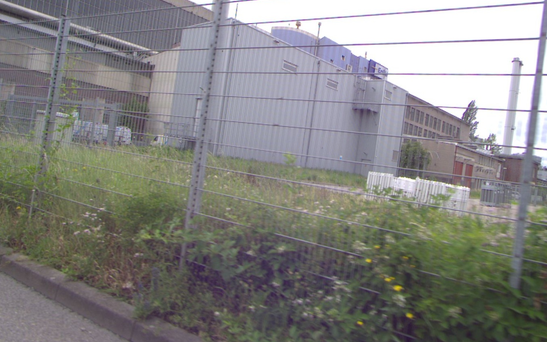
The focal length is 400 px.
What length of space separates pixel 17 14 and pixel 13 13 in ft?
1.53

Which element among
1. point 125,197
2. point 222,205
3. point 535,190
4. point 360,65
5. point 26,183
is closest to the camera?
point 535,190

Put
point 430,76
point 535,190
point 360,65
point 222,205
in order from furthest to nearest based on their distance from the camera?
point 222,205, point 360,65, point 430,76, point 535,190

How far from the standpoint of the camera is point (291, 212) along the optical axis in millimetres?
4298

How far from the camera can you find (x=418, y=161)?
7388 cm

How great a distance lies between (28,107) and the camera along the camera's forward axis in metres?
5.13

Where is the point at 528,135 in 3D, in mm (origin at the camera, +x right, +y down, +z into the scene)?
(1388, -184, 2066)

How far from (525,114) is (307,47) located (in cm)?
154

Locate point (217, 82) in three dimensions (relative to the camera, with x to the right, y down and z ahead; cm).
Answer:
(-48, -74, 346)

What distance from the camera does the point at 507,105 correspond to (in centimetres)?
230

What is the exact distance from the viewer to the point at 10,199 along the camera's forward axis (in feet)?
17.7

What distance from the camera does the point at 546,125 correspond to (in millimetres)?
2066

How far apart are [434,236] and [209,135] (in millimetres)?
2500

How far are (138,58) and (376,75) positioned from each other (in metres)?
2.57

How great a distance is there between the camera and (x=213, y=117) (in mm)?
3477

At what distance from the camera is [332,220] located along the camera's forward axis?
4.37 meters

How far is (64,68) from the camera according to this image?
480 cm

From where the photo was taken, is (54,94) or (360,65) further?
(54,94)

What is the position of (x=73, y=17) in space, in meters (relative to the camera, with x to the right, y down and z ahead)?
(-2.30, -1.71, 4.69)

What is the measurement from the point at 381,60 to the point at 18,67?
16.1 feet

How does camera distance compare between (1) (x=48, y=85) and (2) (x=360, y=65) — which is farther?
(1) (x=48, y=85)

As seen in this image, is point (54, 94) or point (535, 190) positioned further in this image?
point (54, 94)

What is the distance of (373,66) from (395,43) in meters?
0.20
